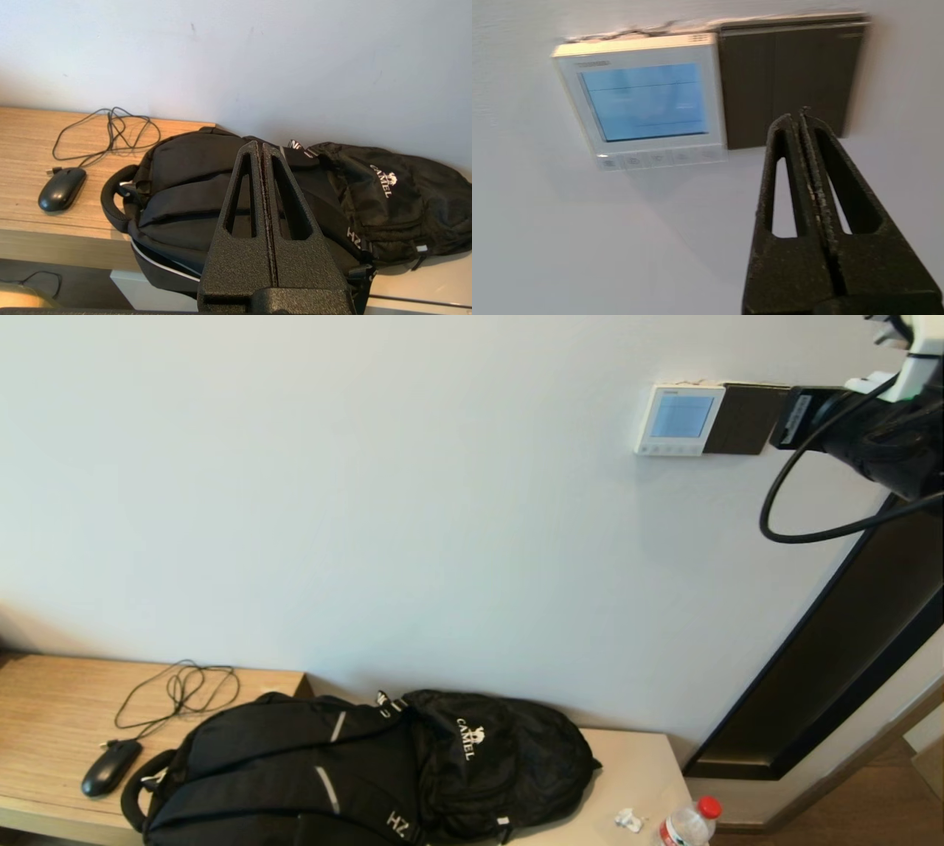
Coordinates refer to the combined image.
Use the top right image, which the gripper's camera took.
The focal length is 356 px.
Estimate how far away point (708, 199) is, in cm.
29.3
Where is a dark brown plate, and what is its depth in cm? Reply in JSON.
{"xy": [790, 81], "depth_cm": 23.9}
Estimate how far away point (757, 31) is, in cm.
21.5
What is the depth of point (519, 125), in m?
0.23
